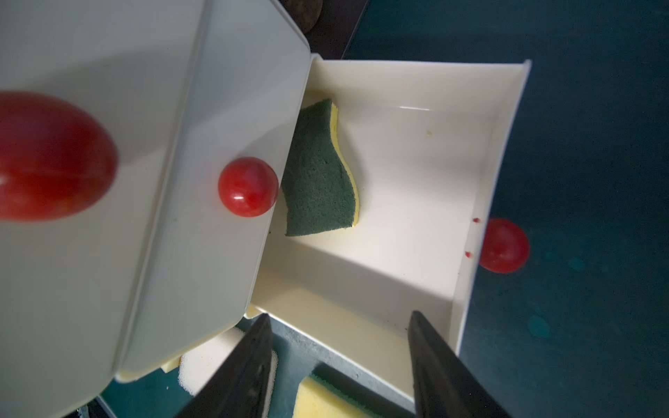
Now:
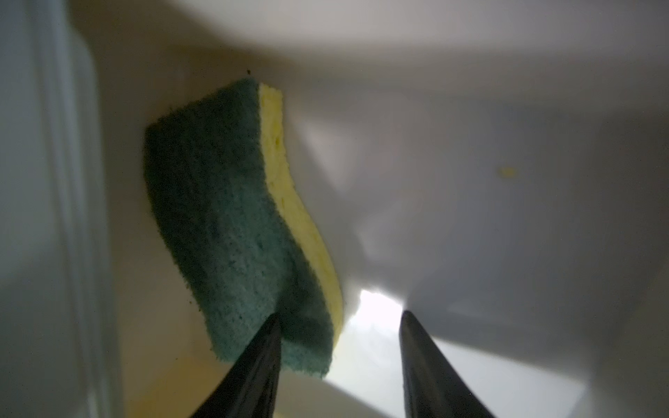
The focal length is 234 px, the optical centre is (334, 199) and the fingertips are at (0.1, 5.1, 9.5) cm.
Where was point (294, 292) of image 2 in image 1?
[339, 183]
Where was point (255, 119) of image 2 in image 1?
[329, 114]
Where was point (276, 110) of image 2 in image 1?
[335, 115]
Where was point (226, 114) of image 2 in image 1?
[318, 111]
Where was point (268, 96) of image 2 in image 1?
[333, 108]
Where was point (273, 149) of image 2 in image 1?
[333, 128]
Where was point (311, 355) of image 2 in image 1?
[345, 217]
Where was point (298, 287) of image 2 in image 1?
[341, 179]
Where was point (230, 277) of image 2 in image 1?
[307, 183]
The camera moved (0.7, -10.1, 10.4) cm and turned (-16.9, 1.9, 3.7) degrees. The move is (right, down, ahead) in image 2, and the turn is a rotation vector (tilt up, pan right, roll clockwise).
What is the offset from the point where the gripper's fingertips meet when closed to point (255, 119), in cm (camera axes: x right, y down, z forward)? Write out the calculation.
Match in image 1: (329, 114)
Lens distortion: small, but non-square pixels can throw off triangulation
Depth by eye ≈ 8.8 cm
Right of the camera ≈ -3.0 cm
Down from the camera ≈ -2.8 cm
From the fingertips = (right, down, depth) - fingertips = (-3.0, -2.8, 8.8) - (0.1, 5.1, 9.5) = (-3.1, -7.9, -0.7) cm
Between the fingers? no
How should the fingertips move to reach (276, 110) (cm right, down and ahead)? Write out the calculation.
Match in image 1: (335, 115)
Lens distortion: small, but non-square pixels can throw off triangulation
Depth by eye ≈ 9.3 cm
Right of the camera ≈ -2.3 cm
Down from the camera ≈ -3.3 cm
From the fingertips = (right, down, depth) - fingertips = (-2.3, -3.3, 9.3) - (0.1, 5.1, 9.5) = (-2.4, -8.4, -0.2) cm
Between the fingers? no
